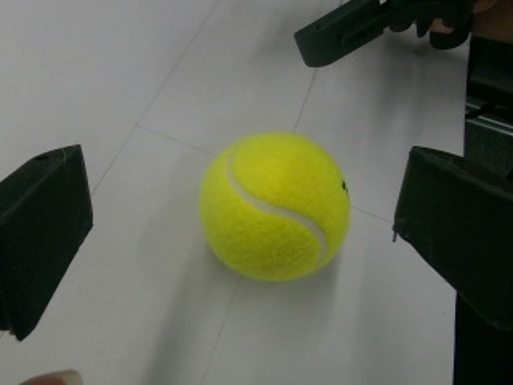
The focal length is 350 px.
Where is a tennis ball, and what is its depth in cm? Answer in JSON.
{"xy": [274, 194], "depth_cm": 13.0}
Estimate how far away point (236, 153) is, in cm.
14.5
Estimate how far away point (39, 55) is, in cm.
23.9
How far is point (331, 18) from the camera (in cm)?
16.5
